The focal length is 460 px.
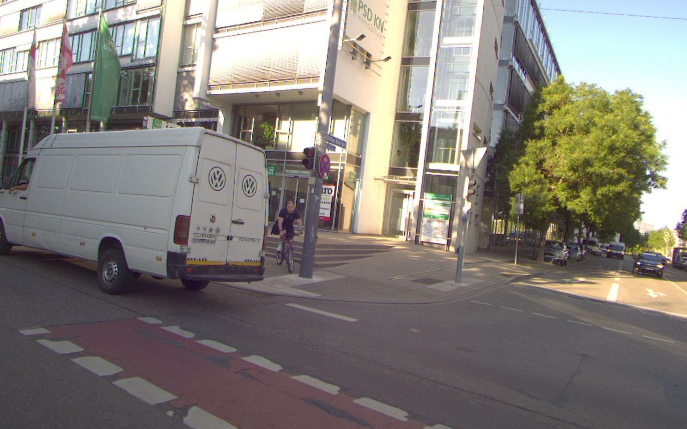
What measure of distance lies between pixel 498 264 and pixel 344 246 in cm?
888

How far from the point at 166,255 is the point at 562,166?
2509 centimetres

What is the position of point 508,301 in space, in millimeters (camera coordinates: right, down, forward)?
(4221, 2163, 11875)

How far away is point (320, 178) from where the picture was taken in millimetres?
11503

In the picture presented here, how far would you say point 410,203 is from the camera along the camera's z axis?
87.3 ft

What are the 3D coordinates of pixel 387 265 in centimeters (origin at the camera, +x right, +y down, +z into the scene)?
(150, 167, 1560)

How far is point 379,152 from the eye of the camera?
1026 inches

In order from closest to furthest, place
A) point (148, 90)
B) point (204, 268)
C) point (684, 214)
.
point (204, 268) → point (148, 90) → point (684, 214)

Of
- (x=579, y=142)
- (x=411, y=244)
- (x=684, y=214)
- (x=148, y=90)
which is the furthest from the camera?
(x=684, y=214)

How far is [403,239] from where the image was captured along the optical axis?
84.8ft

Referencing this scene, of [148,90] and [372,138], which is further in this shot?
[148,90]

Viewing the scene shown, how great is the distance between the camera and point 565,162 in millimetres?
23967

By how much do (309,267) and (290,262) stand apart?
112 centimetres

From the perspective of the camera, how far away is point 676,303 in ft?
58.8

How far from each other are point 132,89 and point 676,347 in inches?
1248

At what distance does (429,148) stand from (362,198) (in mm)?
4412

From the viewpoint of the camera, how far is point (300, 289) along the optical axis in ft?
32.4

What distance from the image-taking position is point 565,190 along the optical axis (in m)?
26.3

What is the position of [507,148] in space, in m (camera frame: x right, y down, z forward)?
(10.59, -4.11, 30.11)

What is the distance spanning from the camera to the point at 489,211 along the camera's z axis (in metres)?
34.3

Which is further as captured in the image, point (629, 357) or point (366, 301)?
point (366, 301)

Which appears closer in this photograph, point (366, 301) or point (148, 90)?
point (366, 301)

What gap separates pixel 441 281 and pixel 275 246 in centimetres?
766
